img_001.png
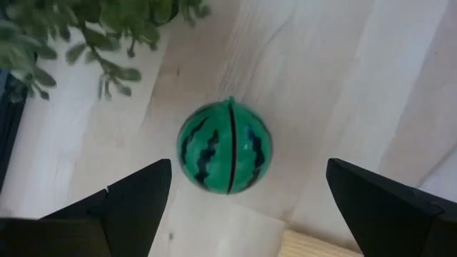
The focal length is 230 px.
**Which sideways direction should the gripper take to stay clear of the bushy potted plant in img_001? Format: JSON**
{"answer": "right"}

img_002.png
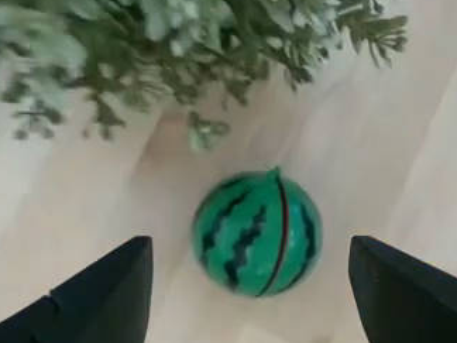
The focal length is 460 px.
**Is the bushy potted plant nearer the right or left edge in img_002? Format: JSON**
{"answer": "left"}

